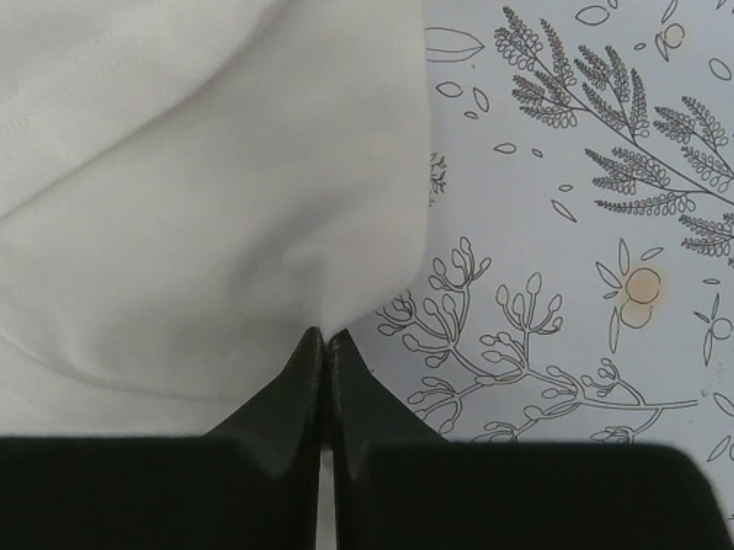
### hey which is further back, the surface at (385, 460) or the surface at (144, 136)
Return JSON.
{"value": "surface at (144, 136)"}

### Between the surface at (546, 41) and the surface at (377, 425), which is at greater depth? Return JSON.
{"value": "surface at (546, 41)"}

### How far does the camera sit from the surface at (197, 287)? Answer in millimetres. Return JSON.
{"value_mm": 143}

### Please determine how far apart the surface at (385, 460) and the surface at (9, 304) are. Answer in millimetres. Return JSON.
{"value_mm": 134}

